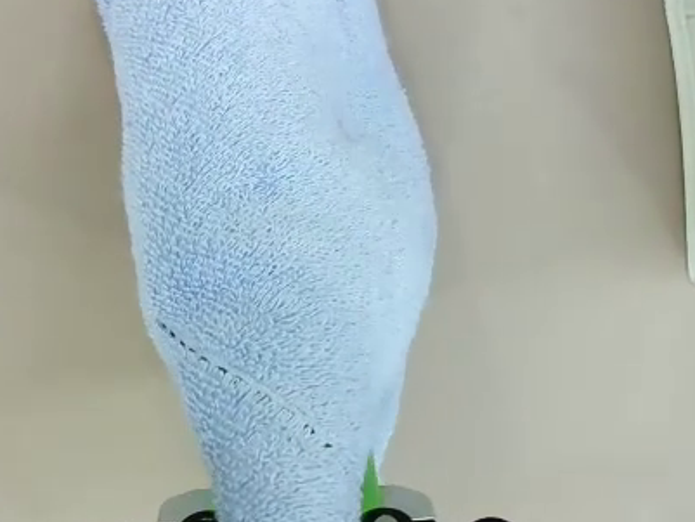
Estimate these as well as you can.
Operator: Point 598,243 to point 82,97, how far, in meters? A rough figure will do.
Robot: 0.23 meters
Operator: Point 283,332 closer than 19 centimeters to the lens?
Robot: Yes
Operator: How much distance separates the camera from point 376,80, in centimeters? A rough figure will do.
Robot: 16 centimeters from the camera.
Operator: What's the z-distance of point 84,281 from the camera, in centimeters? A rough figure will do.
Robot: Point 84,281 sits about 24 centimeters away.
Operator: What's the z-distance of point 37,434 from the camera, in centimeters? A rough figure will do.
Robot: Estimated at 27 centimeters.
